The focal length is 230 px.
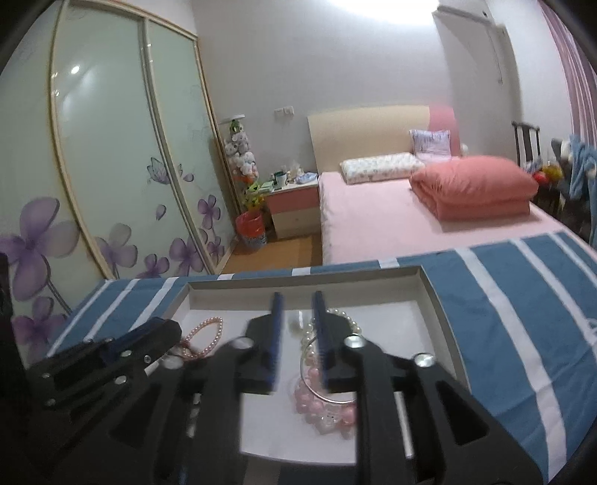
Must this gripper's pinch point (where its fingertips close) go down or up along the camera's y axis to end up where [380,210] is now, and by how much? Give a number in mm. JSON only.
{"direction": "up", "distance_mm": 214}

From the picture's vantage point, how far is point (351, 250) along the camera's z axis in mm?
924

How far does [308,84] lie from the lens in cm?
170.4

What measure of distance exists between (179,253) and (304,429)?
4.769 feet

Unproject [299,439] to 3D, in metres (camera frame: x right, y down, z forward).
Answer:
(0.001, 0.157, 0.133)

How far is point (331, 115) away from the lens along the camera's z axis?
5.864 feet

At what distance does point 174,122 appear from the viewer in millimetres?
1316

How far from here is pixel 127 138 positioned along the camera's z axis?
0.92m

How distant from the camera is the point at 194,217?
60.90 inches

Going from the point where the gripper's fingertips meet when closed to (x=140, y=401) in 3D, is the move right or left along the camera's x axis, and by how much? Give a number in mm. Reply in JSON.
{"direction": "left", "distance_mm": 51}

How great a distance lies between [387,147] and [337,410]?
2.11 metres

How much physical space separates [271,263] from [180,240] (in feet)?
2.35

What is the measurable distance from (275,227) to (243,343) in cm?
198.5

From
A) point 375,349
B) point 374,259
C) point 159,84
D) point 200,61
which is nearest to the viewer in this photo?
point 375,349

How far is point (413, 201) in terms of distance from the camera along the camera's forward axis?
1.20m

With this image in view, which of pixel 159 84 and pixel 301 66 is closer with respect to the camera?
pixel 159 84

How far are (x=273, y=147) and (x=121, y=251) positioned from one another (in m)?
1.61

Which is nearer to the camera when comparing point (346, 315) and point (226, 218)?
point (346, 315)

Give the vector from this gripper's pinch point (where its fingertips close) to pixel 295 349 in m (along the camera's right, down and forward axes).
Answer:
(-0.003, 0.074, 0.091)

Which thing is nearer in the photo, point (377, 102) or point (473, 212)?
point (473, 212)

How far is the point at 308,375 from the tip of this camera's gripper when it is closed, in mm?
98

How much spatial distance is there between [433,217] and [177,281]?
1116 millimetres

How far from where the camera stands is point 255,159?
208.1 cm

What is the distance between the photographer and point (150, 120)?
43.03 inches

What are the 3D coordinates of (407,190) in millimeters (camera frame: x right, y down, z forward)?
(719, -350, 1356)

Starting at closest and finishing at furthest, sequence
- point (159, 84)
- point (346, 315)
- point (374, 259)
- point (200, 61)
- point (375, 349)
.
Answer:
point (375, 349) < point (346, 315) < point (374, 259) < point (159, 84) < point (200, 61)

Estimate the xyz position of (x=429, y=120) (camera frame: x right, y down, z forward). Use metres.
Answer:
(1.222, -1.139, 1.647)
